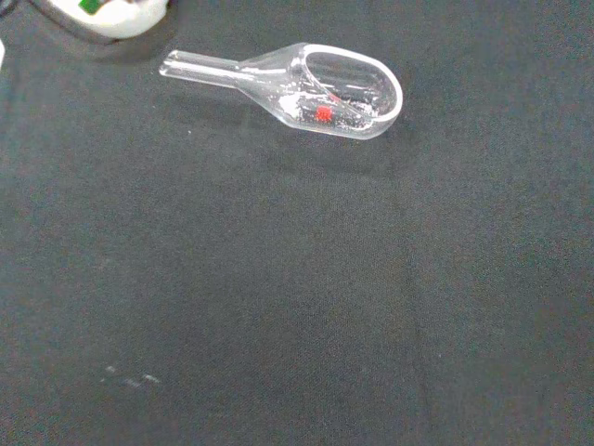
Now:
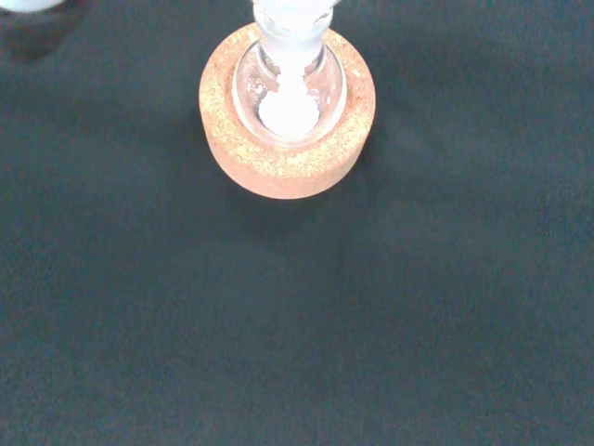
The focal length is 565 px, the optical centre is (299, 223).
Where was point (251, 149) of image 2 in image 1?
out of view
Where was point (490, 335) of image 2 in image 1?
out of view
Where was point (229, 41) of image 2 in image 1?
out of view
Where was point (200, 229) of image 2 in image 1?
out of view
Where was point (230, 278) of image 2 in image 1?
out of view
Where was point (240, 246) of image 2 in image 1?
out of view
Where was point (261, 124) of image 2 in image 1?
out of view
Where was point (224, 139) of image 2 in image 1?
out of view
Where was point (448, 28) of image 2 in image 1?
out of view
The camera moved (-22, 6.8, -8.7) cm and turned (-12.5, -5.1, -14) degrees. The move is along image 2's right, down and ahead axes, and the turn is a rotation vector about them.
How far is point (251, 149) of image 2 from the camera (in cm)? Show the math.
Match in image 1: out of view, so can't triangulate
Estimated depth ≈ 24.6 cm
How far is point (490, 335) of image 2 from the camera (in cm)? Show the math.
Match in image 1: out of view, so can't triangulate
Estimated depth ≈ 26.0 cm
